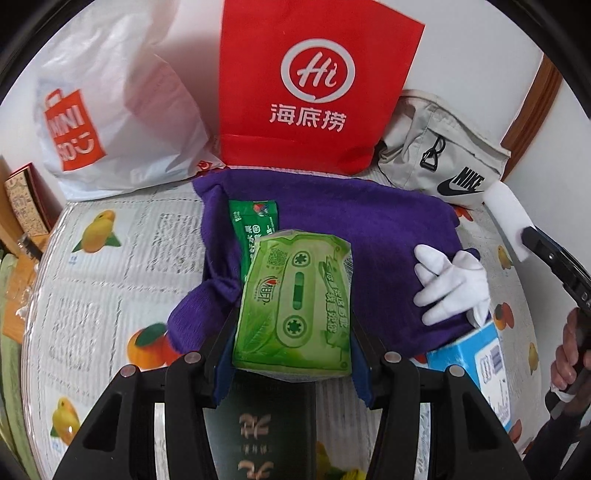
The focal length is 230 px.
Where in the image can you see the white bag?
[111, 122]

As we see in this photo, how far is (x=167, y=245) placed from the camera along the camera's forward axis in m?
0.222

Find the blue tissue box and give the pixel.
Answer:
(477,355)

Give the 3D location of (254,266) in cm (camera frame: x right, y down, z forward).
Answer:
(-1.9, 0.5, 11.2)

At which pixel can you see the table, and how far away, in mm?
(111,259), 199 mm

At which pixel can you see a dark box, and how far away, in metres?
(266, 425), 0.107 metres

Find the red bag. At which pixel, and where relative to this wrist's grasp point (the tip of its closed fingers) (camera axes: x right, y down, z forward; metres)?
[314,85], offset (0.027, -0.233, 0.078)

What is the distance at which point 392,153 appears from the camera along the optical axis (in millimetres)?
332

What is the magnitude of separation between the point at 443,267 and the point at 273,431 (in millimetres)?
225

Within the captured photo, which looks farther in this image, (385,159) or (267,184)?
(385,159)

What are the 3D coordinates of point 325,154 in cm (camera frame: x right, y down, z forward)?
(4.8, -14.5, 29.9)

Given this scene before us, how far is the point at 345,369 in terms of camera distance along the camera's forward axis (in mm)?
89

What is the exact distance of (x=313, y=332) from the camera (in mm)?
94

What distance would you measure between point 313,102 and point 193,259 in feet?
0.750

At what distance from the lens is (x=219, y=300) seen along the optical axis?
0.178m

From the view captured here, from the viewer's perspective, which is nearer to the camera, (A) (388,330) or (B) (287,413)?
(B) (287,413)

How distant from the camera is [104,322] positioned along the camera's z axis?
0.536 feet

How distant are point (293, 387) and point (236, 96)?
29.5 centimetres

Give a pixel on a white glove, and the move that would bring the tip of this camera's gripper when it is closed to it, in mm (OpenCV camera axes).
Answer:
[451,284], offset (162, -6, 58)

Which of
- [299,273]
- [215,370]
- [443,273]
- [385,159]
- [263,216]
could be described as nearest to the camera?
[215,370]

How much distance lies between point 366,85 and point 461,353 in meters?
0.312

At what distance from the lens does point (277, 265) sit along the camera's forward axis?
0.361 feet

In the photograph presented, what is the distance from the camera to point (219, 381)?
2.80 inches
